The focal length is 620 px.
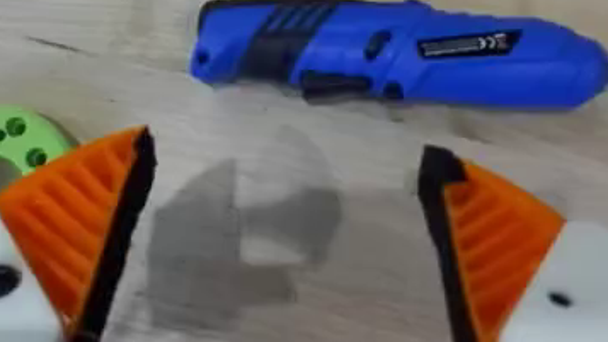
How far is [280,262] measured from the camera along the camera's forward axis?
319mm

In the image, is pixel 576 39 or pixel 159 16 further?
pixel 159 16

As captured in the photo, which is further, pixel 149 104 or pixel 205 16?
pixel 149 104

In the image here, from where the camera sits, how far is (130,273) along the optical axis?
0.313 meters

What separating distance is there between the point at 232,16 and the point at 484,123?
144 millimetres

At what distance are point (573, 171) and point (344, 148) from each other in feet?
0.392

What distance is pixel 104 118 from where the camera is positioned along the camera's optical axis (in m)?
0.321

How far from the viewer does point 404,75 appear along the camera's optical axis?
293 mm

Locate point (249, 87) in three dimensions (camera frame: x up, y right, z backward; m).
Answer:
(0.045, -0.029, -0.328)

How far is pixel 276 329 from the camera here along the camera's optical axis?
12.39 inches

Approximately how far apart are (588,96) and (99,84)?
245 mm

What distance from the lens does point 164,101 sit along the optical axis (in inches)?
12.78

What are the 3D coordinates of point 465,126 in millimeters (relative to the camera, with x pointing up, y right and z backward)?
(24, 85, -332)

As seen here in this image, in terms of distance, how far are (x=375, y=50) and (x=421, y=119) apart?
0.057m

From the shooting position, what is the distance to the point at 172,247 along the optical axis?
316 millimetres

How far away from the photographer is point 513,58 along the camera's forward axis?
29.1 cm
